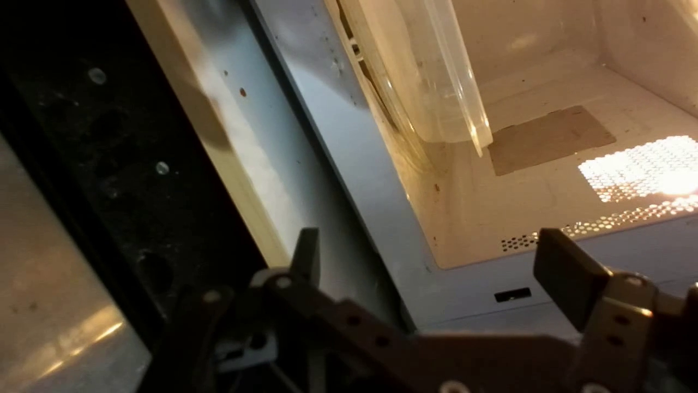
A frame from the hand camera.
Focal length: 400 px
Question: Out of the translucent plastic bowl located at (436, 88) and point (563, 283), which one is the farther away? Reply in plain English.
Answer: Ranking the translucent plastic bowl located at (436, 88) and point (563, 283) by depth, the farther comes out as the translucent plastic bowl located at (436, 88).

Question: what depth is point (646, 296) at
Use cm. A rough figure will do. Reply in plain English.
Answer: The distance between the lens and point (646, 296) is 11cm.

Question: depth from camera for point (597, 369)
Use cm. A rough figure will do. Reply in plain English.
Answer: The z-distance from the camera to point (597, 369) is 7cm.

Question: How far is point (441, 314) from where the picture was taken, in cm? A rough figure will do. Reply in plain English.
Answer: Measured from the camera, point (441, 314) is 32cm away.

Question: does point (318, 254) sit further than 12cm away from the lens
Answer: Yes.

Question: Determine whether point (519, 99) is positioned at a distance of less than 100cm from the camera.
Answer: Yes.

